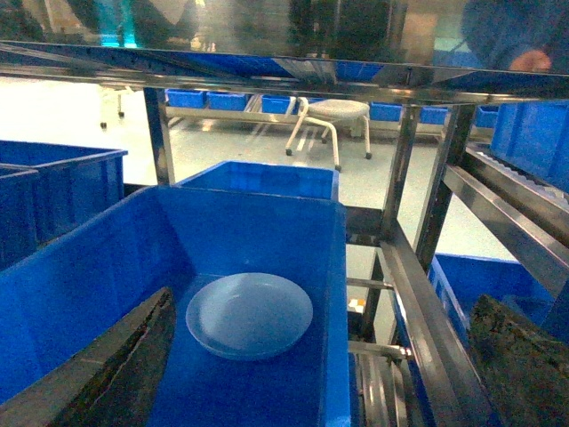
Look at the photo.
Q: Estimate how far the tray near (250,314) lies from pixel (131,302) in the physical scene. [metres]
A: 0.185
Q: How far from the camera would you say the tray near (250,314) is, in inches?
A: 21.5
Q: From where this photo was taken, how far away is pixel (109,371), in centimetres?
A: 6.9
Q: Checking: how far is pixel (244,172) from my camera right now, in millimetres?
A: 1038
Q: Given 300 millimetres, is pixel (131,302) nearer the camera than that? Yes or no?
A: no
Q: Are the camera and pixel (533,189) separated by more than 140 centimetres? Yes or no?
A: no
